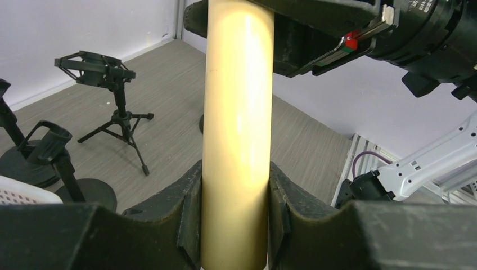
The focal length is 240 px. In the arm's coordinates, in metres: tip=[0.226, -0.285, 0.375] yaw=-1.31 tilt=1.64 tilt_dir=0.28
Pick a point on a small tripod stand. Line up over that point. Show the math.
Small tripod stand: pixel (106, 74)
Going straight down, the gripper lands at: (234, 165)
Offset right in the image ≈ -0.152 m
Offset up in the image ≈ 0.183 m
Image right, in the arm's axes = (cos(yaw), sin(yaw)) = (cos(-1.31), sin(-1.31)) = (0.258, -0.966)
Image up, in the arm's axes = (-sin(yaw), cos(yaw)) = (0.966, 0.258)
Move = offset right × image right + offset up × image up = -0.152 × (0.258, -0.966) + 0.183 × (0.966, 0.258) = (0.138, 0.194) m
Target = tip + move = (0.226, -0.285) + (0.138, 0.194) = (0.364, -0.091) m
Distance to move = √(0.138² + 0.194²) = 0.238 m
Already lined up (within 0.02 m)? 0.238 ≥ 0.02, so no
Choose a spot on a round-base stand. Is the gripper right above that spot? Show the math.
Round-base stand: pixel (98, 192)
Going straight down, the gripper lands at: (234, 165)
Offset right in the image ≈ -0.186 m
Offset up in the image ≈ 0.147 m (measured parallel to the ground, though from here the point appears below the landing spot)
Image right, in the arm's axes = (cos(yaw), sin(yaw)) = (cos(-1.31), sin(-1.31)) = (0.258, -0.966)
Image up, in the arm's axes = (-sin(yaw), cos(yaw)) = (0.966, 0.258)
Move = offset right × image right + offset up × image up = -0.186 × (0.258, -0.966) + 0.147 × (0.966, 0.258) = (0.094, 0.218) m
Target = tip + move = (0.226, -0.285) + (0.094, 0.218) = (0.320, -0.067) m
Distance to move = √(0.094² + 0.218²) = 0.237 m
Lined up (within 0.02 m)? 0.237 ≥ 0.02, so no
